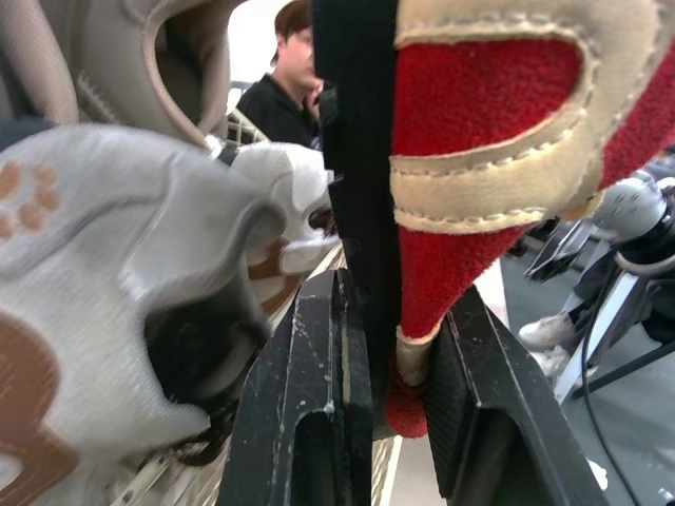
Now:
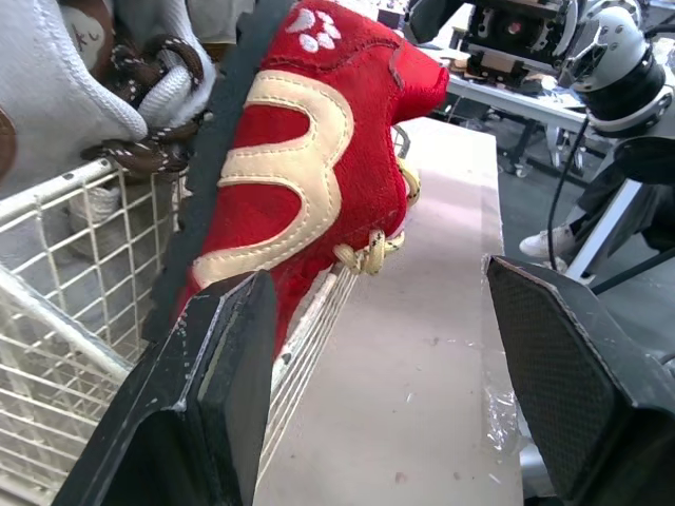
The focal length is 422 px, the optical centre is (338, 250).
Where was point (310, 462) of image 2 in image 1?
out of view
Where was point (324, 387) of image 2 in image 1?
out of view
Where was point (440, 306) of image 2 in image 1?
hidden
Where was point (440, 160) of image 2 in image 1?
hidden
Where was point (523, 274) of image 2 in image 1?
on the gripper
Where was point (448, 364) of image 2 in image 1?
out of view
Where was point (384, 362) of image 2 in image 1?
out of view
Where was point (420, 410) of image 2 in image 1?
out of view
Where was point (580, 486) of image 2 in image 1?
on the gripper
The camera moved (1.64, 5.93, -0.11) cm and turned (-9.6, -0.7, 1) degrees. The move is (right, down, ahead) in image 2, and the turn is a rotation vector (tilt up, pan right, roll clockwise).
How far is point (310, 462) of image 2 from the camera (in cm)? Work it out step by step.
Match in image 1: out of view, so can't triangulate
Estimated depth ≈ 19.2 cm
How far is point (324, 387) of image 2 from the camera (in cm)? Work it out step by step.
Match in image 1: out of view, so can't triangulate
Estimated depth ≈ 22.7 cm
